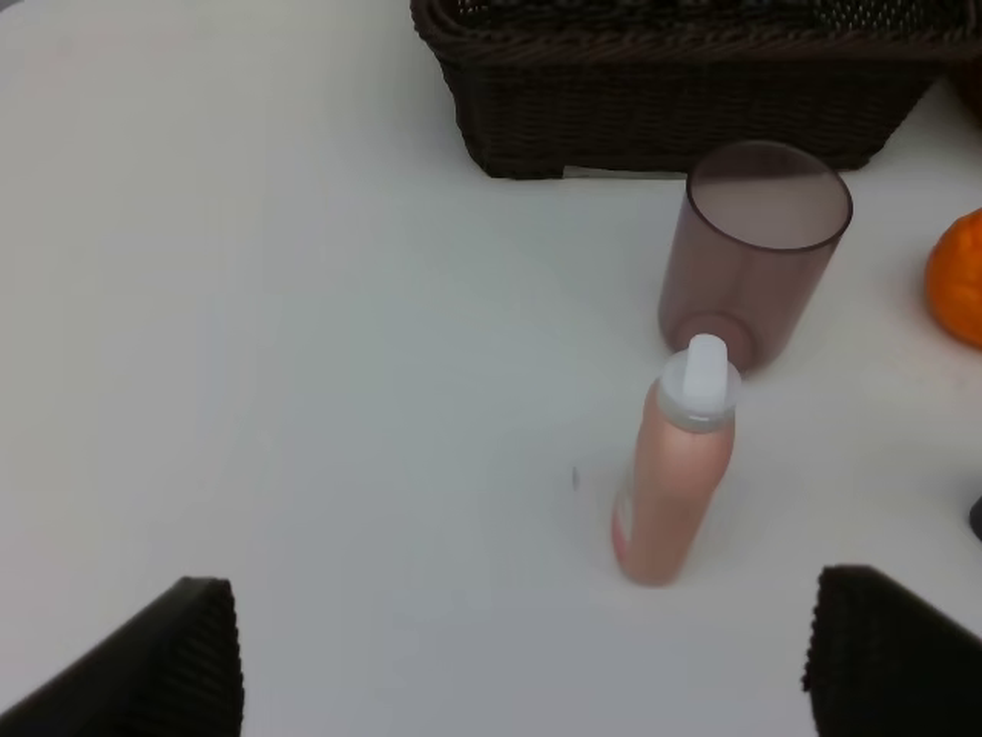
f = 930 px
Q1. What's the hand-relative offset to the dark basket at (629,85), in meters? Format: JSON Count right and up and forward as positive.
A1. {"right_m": 0.065, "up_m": 0.025, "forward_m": 0.389}

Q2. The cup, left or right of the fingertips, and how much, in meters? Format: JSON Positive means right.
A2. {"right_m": 0.114}

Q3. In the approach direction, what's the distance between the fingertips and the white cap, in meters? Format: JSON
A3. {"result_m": 0.191}

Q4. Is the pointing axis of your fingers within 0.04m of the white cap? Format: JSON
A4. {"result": false}

